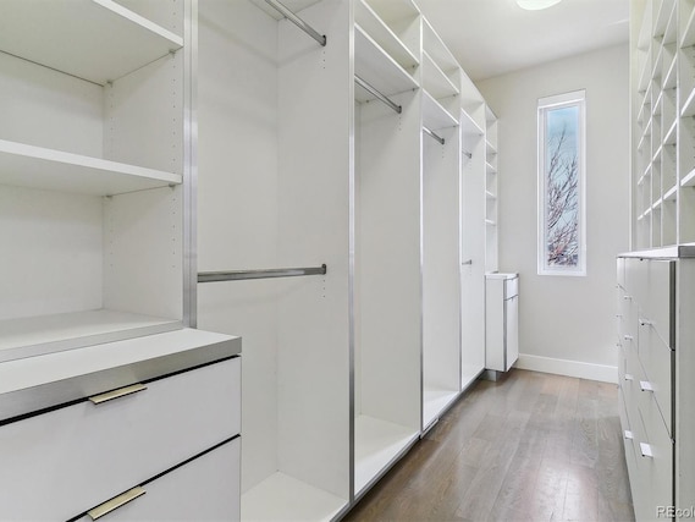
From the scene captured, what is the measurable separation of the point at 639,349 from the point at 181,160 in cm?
168

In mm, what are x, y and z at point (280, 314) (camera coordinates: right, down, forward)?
(-319, 255, 1804)

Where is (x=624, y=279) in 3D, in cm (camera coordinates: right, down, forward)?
(149, 10, 205)

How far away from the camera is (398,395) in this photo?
7.60 feet

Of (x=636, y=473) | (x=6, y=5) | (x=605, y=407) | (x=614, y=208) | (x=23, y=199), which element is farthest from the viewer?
(x=614, y=208)

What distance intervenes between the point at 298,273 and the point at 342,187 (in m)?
0.41

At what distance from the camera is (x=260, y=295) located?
68.6 inches

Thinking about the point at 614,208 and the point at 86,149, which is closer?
the point at 86,149

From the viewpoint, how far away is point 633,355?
1.60m

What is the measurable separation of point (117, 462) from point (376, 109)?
221cm

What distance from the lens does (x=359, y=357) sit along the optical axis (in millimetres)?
2470

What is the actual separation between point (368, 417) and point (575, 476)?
1140mm

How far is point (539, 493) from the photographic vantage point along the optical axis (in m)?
1.84

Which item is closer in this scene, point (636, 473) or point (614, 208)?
point (636, 473)

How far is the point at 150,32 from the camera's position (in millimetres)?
926

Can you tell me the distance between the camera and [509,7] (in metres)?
2.74

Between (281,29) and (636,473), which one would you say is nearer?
(636,473)

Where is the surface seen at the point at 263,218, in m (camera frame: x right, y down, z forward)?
(-0.39, -0.20, 1.74)

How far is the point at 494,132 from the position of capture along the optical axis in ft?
12.8

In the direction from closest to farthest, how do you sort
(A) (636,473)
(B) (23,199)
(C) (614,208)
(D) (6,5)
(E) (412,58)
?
(D) (6,5), (B) (23,199), (A) (636,473), (E) (412,58), (C) (614,208)

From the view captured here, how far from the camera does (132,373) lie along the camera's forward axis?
73 cm

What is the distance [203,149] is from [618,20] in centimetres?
334

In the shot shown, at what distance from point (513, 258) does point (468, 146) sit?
1.23 m
